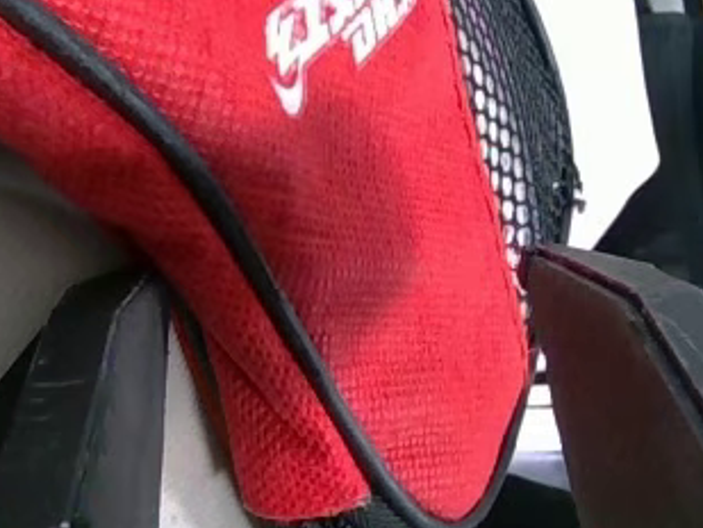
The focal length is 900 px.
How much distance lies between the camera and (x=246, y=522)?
0.391ft

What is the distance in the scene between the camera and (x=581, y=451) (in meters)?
0.094

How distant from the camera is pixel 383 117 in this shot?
123 millimetres

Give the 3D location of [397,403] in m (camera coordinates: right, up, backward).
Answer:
(0.006, -0.019, -0.124)

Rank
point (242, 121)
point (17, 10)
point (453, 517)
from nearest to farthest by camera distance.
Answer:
1. point (17, 10)
2. point (242, 121)
3. point (453, 517)

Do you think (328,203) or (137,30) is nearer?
(137,30)

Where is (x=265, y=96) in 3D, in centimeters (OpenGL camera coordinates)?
(-0.9, 1.8, -9.5)

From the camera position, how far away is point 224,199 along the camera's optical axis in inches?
3.42

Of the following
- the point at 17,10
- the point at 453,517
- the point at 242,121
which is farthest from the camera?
the point at 453,517

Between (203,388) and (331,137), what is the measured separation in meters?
0.035

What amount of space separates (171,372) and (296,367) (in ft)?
0.051

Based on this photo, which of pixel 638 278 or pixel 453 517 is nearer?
pixel 638 278

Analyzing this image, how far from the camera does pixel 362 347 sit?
0.391ft

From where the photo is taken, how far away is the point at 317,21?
0.354ft

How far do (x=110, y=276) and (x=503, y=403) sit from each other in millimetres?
90

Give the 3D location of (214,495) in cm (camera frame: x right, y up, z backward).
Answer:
(-1.7, -2.9, -11.4)

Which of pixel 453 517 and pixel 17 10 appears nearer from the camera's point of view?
pixel 17 10

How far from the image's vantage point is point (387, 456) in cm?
12.1

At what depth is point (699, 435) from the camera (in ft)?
0.236

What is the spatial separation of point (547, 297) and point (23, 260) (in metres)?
0.057

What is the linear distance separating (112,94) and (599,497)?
58 mm

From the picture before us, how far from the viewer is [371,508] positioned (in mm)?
121

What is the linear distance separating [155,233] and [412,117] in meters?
0.059
